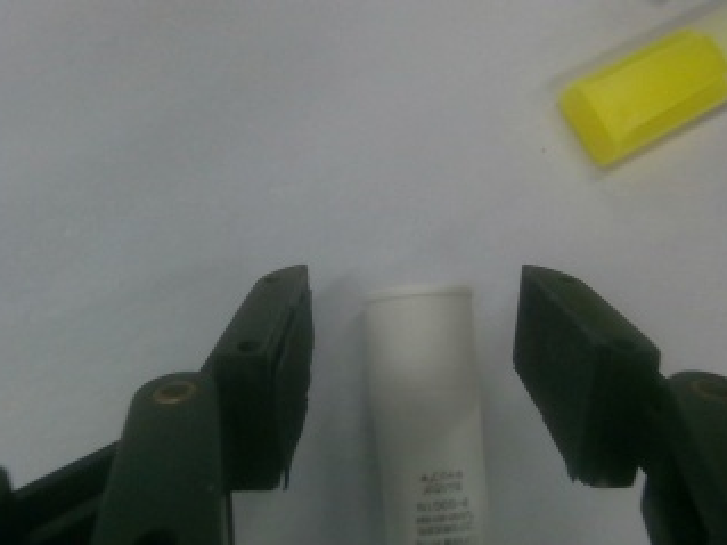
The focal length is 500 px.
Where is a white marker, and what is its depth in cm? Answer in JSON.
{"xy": [422, 400], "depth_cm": 9.8}
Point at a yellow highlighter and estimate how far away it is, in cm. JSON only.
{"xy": [671, 87], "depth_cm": 13.2}
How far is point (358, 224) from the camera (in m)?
0.129
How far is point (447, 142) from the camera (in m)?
0.136
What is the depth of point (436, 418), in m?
0.097
